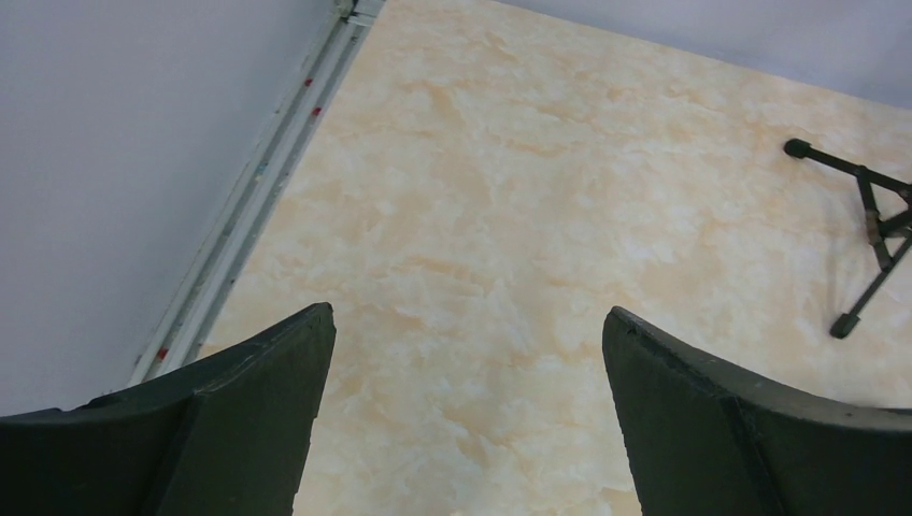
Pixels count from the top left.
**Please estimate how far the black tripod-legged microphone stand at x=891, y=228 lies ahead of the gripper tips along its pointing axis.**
19.1 centimetres

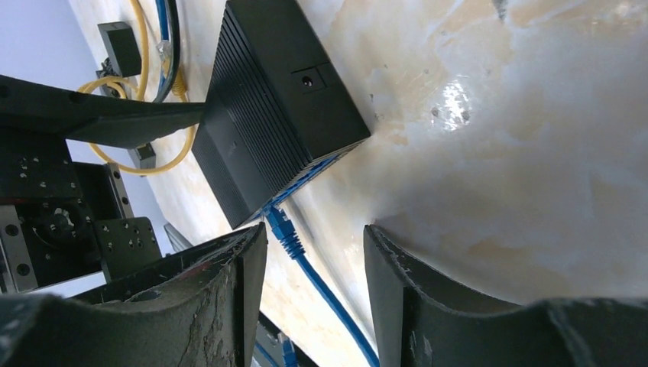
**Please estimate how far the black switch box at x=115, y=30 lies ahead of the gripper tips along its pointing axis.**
25.4 centimetres

